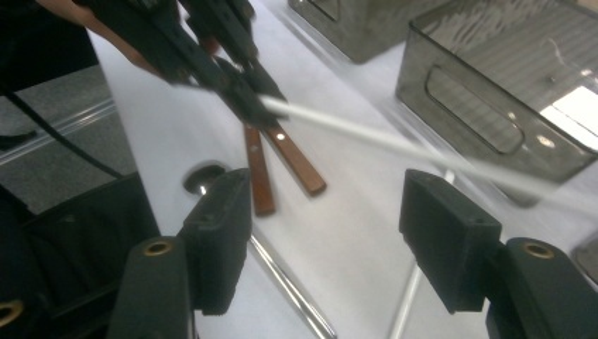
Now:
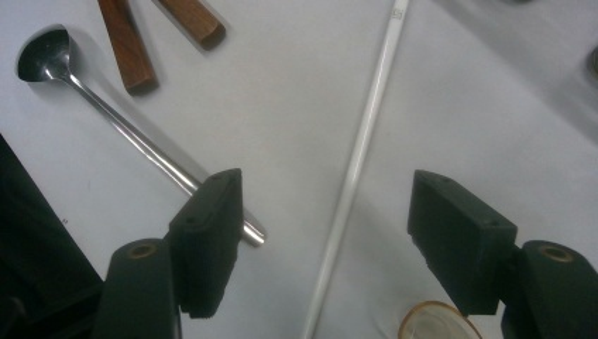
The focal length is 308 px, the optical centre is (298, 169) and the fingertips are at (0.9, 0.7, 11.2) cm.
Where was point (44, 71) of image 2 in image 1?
[201, 189]
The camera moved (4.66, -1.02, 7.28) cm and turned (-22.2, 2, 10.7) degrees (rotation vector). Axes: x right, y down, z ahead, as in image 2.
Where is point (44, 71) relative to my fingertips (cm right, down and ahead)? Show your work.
Same point in image 1: (201, 189)
Lens distortion: small
With the camera's turn undone = (201, 189) rotated by (22.2, -2, -10.7) degrees = (179, 87)
Disparity in x = 179 − 44 = 135 px
Pixels from centre = 179 − 298 = -119 px
Depth = (focal length × move right − pixels from centre × move ahead) ÷ disparity = (308 × 4.66 − (-119) × 7.28) ÷ 135 = (1435.28 − (-866.32)) ÷ 135 = 2301.6 ÷ 135 = 17.0 cm
Right of the camera ≈ -14.2 cm
Down from the camera ≈ -5.5 cm
From the fingertips = (right, down, depth) − fingertips = (-14.2, -5.5, 17.0) − (0.9, 0.7, 11.2) = (-15.1, -6.2, 5.8) cm
Between the fingers? no
